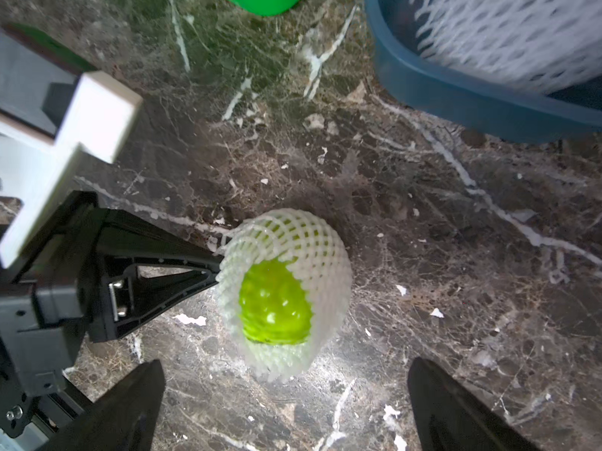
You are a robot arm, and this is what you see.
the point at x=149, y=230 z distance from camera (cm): 15.0
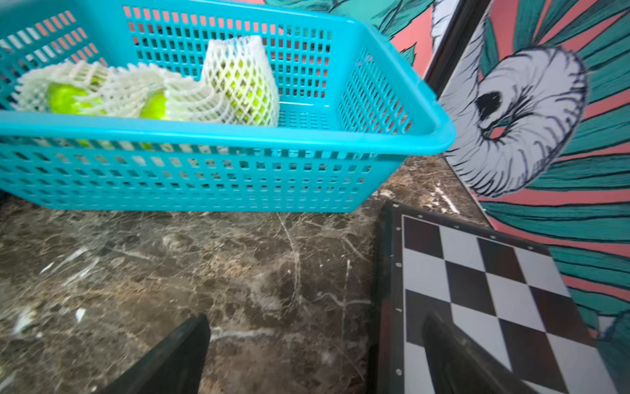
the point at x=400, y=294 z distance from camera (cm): 15.6
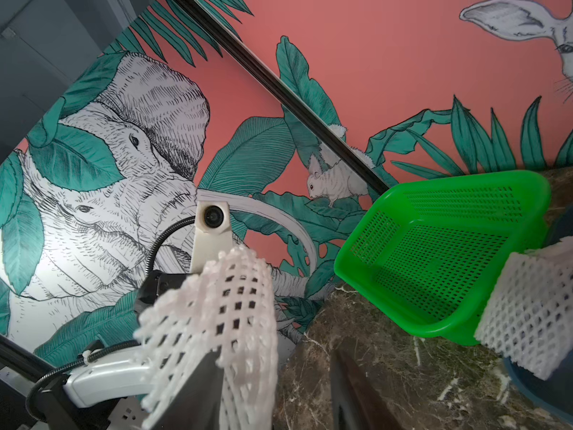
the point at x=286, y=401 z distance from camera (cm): 59.8
